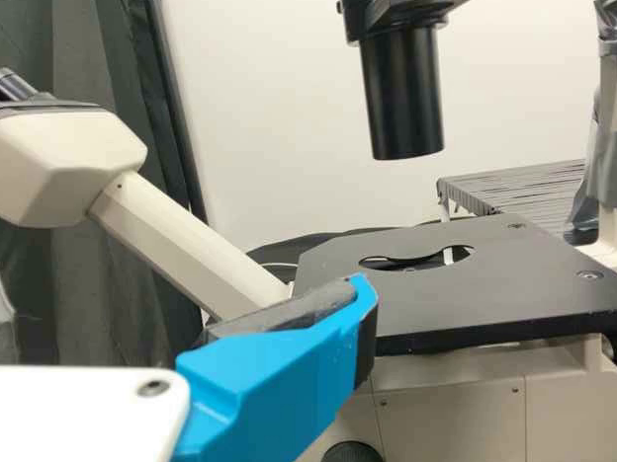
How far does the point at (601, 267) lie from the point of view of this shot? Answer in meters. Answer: 0.250 meters
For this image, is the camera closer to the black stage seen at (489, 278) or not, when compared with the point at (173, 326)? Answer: yes
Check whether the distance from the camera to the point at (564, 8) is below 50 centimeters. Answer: no
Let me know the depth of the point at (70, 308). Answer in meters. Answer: 0.886 meters
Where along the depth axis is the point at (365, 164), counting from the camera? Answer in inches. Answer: 38.6 inches
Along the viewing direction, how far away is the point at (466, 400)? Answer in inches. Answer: 10.6 inches
